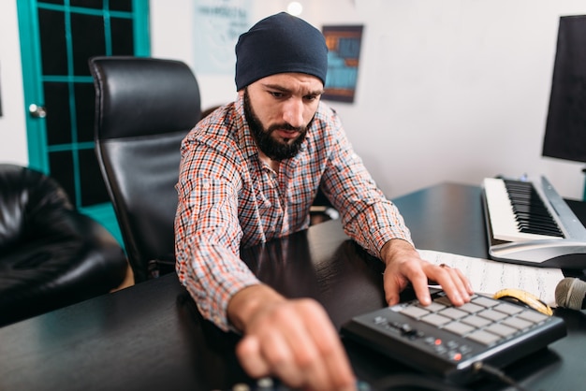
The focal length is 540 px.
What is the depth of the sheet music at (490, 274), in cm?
104.5
